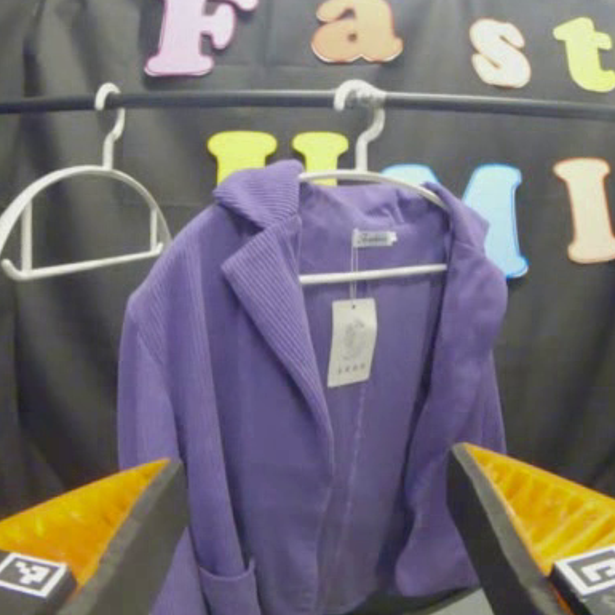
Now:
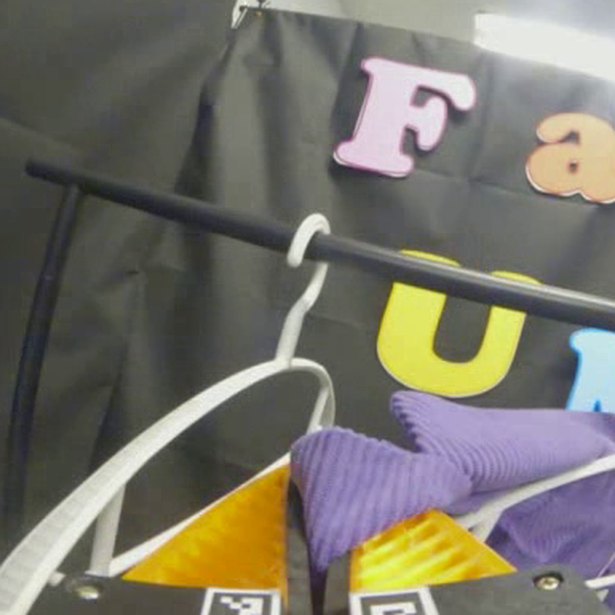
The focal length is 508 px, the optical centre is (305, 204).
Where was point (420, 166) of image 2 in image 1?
[220, 62]
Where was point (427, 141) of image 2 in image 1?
[221, 41]
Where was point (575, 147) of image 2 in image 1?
[352, 21]
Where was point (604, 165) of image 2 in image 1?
[380, 30]
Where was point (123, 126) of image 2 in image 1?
out of view
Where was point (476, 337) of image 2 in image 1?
hidden
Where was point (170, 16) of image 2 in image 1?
out of view
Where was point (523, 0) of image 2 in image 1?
out of view
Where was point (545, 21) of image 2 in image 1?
out of view
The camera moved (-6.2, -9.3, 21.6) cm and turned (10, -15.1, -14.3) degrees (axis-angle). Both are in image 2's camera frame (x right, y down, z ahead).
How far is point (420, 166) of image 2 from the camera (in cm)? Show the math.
Match in image 1: (220, 62)
Lens distortion: too large to triangulate
Depth by eye ≈ 110.3 cm
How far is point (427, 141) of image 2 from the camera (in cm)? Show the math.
Match in image 1: (221, 41)
Lens distortion: too large to triangulate
Depth by eye ≈ 111.7 cm
